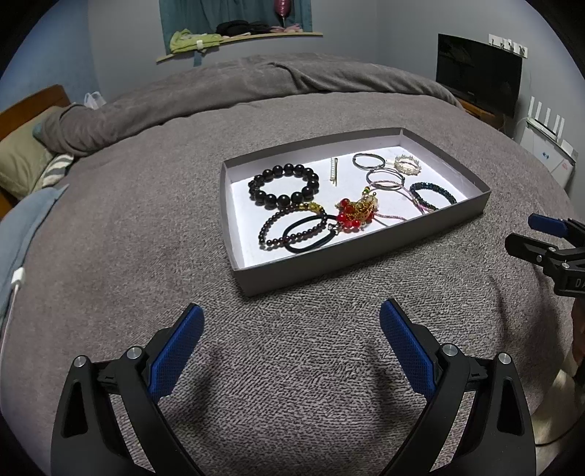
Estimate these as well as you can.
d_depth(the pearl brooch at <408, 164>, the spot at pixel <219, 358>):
14.1cm
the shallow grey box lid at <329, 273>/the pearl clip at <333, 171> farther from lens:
the pearl clip
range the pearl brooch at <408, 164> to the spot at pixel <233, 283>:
27.2cm
